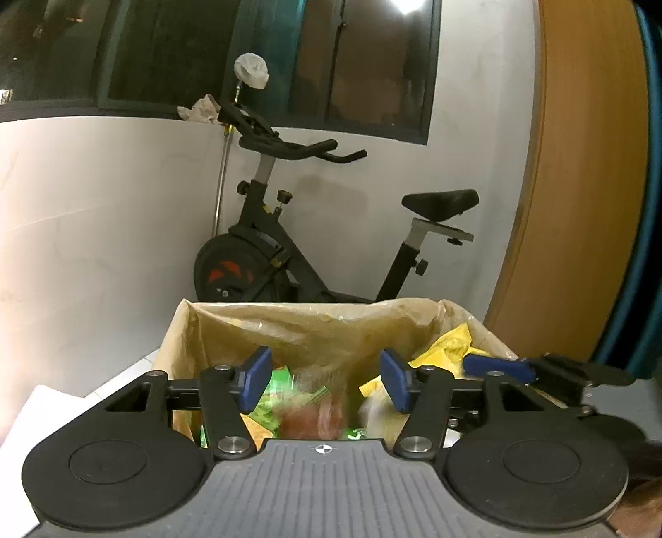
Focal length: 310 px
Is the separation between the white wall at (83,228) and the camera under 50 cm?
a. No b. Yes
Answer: a
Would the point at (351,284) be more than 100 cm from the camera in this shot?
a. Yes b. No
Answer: a
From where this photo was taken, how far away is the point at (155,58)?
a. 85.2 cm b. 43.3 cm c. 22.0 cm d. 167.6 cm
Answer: a
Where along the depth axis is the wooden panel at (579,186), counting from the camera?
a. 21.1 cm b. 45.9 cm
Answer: b
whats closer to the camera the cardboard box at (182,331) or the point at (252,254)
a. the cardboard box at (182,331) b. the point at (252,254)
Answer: a
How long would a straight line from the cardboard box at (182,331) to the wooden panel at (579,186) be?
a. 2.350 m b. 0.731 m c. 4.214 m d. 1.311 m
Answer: b
